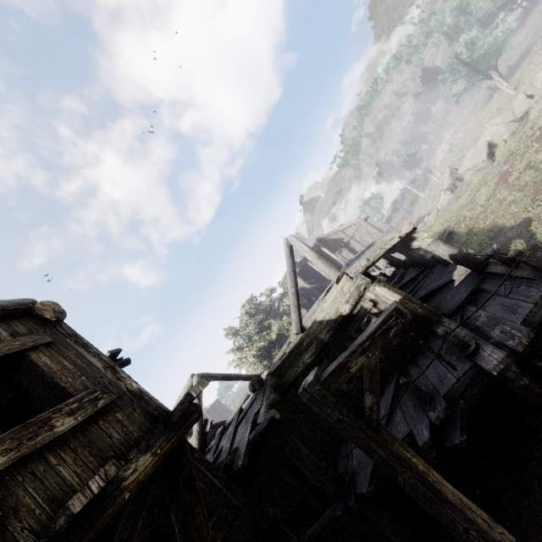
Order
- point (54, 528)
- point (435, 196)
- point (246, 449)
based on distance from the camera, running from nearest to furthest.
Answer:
point (54, 528) < point (246, 449) < point (435, 196)

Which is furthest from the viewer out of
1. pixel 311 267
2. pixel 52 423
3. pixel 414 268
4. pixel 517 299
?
pixel 311 267

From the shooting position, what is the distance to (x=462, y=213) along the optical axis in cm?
1698

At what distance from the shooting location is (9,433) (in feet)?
8.54

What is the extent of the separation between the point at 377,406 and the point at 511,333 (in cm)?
476

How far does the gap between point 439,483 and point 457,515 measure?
0.28 meters

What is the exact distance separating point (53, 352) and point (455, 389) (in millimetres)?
7591

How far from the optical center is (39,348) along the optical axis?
3.61 m

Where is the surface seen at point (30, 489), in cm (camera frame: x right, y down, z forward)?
(-215, 196, 242)

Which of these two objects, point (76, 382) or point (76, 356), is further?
point (76, 356)

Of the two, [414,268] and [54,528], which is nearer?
[54,528]

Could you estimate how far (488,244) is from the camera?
12.9 metres

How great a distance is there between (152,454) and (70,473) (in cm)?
79

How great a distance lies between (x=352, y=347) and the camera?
296cm

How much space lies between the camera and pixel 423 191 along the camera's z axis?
54.2 meters

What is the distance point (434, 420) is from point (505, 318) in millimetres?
2800

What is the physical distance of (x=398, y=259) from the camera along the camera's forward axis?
16.4 metres

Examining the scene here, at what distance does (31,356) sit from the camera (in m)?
3.46

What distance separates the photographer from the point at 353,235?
3181 centimetres

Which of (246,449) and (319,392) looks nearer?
(319,392)

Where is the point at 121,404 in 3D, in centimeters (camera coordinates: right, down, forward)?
(-201, 179, 364)

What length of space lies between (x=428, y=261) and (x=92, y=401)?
1308cm

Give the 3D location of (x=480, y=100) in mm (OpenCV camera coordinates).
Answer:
(42104, -34279, 54438)
